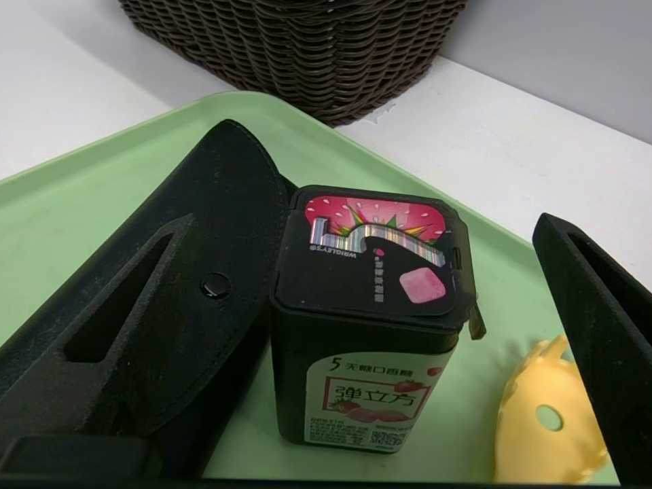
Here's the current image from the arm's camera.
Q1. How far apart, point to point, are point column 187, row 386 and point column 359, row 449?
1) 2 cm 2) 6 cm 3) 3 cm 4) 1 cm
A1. 2)

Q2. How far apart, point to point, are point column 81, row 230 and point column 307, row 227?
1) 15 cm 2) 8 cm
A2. 1)

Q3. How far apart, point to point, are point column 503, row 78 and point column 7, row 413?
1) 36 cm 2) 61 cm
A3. 1)

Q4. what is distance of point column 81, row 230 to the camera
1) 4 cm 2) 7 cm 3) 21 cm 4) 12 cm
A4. 3)

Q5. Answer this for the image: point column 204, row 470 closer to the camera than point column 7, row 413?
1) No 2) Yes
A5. 1)

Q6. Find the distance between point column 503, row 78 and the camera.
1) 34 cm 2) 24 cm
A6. 1)

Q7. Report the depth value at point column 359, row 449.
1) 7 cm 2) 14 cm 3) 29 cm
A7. 2)

